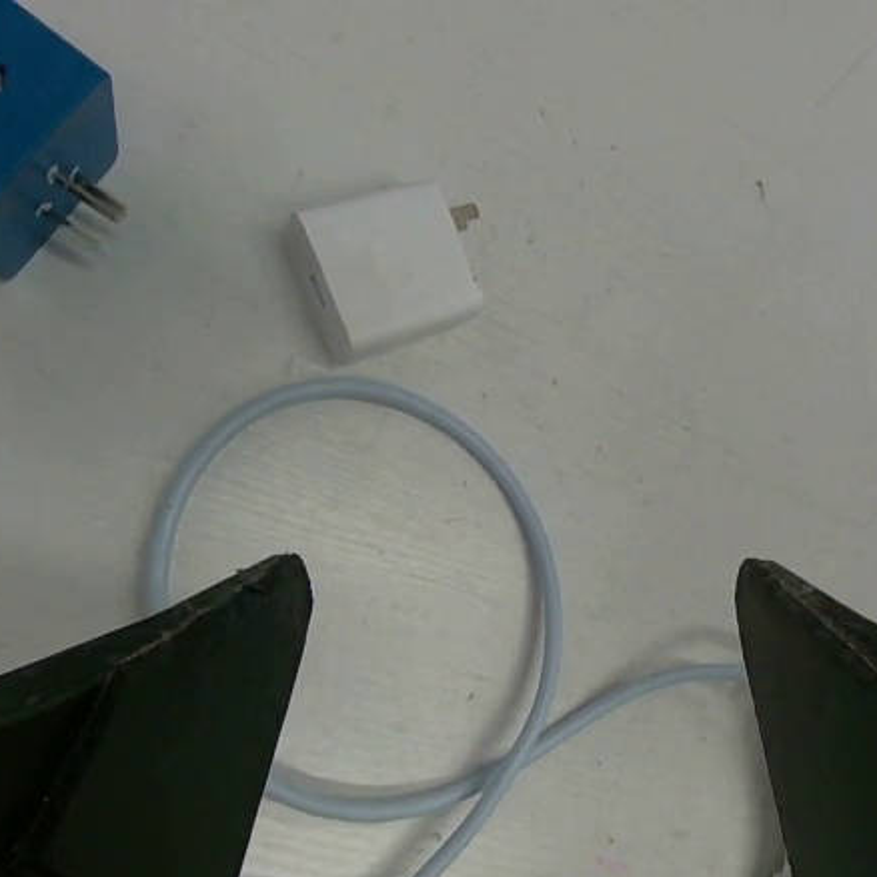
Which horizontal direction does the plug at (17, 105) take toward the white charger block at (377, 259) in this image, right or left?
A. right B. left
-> A. right
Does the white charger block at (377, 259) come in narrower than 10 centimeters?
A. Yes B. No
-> A. Yes
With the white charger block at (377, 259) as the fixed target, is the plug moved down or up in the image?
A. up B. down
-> B. down
